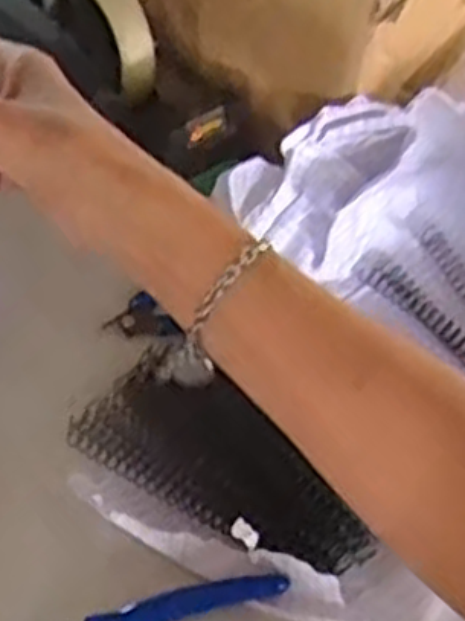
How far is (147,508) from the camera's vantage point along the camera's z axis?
1.585ft

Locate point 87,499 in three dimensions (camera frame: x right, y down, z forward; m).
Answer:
(-0.072, 0.094, 0.483)

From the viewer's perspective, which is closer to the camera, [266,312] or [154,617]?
[266,312]

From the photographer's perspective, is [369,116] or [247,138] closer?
[369,116]

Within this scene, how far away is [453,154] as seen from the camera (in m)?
0.580

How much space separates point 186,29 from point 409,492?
0.355m

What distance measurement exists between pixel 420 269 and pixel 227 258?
0.252 m

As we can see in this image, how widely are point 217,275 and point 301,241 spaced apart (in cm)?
20.8

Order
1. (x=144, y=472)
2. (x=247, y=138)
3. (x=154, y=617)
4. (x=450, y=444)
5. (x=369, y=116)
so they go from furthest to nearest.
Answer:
(x=247, y=138) > (x=369, y=116) > (x=144, y=472) > (x=154, y=617) > (x=450, y=444)

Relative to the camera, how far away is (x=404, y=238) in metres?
0.622

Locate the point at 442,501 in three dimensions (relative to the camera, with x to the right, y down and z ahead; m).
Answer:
(0.079, 0.072, 0.375)

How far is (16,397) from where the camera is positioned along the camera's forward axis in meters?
0.525

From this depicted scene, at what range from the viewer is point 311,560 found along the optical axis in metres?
0.472

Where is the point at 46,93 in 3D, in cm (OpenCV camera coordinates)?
(-7.9, -9.1, 42.2)

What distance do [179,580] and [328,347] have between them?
0.506ft

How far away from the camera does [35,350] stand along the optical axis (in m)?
0.548

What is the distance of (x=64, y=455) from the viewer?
503 millimetres

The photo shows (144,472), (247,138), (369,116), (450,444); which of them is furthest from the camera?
(247,138)

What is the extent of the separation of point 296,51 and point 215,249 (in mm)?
233

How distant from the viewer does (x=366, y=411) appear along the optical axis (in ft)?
1.251

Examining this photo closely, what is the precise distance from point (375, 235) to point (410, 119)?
0.073m

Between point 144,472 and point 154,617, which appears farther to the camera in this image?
point 144,472

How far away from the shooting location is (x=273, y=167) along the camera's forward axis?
22.77 inches
